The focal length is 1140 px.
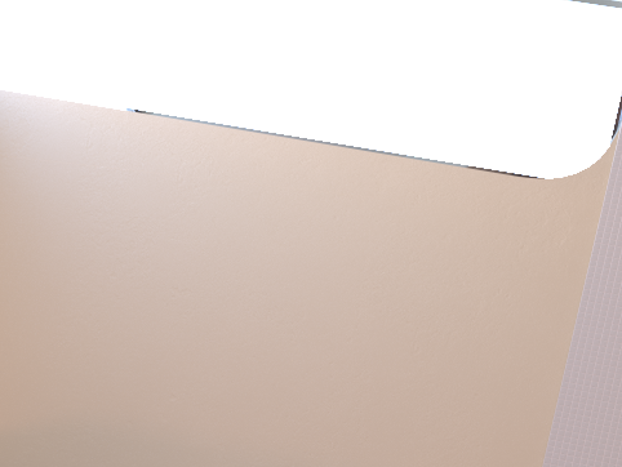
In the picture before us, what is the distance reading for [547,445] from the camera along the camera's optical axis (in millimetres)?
3479

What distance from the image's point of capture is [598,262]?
3.56m

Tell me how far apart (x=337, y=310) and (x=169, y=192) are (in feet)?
2.11

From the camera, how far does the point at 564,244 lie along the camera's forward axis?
11.7ft

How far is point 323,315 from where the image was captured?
11.6ft

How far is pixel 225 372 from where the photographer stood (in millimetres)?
3515

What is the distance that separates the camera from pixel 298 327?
354 cm

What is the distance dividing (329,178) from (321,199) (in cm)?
7

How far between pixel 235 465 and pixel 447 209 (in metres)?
1.02

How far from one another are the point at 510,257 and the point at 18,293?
1529 mm

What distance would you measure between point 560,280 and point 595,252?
0.44 ft

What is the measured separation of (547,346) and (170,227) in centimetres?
121

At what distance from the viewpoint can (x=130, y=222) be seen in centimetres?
359

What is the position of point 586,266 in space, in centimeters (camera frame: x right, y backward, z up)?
(83, -356, -10)

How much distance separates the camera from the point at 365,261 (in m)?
3.57

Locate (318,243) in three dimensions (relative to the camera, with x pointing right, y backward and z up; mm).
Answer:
(20, -3576, -31)

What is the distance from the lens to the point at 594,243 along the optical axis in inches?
140

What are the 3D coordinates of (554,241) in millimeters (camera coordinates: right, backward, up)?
(731, -3572, -30)
